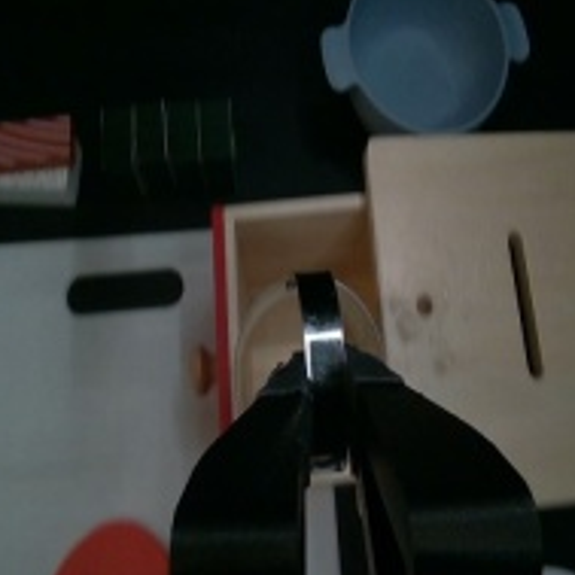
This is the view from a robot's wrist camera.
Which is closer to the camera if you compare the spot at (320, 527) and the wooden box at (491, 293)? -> The wooden box at (491, 293)
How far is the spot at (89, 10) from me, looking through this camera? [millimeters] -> 407 mm
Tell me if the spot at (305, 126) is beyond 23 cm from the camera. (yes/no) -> Yes
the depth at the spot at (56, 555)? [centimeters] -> 29.5 cm
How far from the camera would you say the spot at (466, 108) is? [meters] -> 0.368 m
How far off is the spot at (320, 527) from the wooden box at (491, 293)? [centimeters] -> 15.7 cm
